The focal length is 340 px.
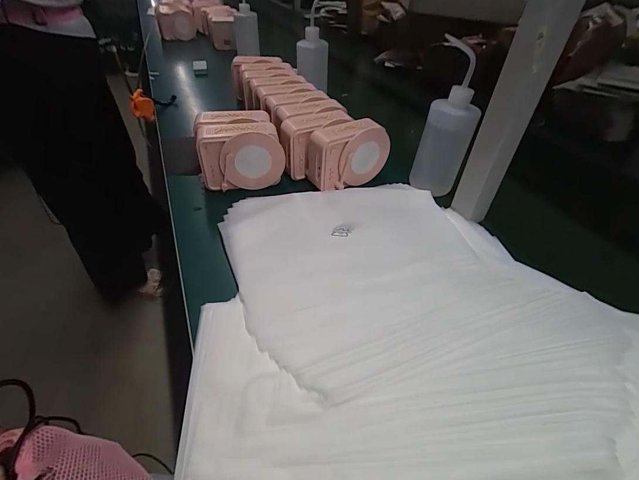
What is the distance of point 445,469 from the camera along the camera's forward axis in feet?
0.760

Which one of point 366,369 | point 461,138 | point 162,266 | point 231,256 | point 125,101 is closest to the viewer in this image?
point 366,369

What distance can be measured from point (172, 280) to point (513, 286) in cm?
121.5

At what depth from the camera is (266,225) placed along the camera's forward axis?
1.619 ft

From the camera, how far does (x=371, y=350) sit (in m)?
0.325

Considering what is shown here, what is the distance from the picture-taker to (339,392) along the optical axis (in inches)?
11.40

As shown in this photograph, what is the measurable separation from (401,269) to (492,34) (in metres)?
0.984

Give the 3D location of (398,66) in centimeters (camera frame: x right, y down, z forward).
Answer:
(27.7, -60.5, 117.0)

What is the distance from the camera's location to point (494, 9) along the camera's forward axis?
3.594ft

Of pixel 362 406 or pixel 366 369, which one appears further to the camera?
pixel 366 369

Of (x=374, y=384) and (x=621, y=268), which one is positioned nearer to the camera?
(x=374, y=384)

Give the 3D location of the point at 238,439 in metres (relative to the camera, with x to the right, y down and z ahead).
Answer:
(-0.068, 0.168, 0.283)

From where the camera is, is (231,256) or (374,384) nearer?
(374,384)

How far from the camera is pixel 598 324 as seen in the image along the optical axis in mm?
327

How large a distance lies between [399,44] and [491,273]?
3.401ft

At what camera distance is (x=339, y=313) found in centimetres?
37.0

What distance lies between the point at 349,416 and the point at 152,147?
118.9 cm

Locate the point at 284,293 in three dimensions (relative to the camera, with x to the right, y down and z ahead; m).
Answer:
(-0.041, 0.063, 0.395)

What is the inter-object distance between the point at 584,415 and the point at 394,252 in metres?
0.252

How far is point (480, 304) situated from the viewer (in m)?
0.362

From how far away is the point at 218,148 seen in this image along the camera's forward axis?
0.516 meters

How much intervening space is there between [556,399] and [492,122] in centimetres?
32.1

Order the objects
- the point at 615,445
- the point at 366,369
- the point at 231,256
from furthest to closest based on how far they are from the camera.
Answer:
the point at 231,256, the point at 366,369, the point at 615,445
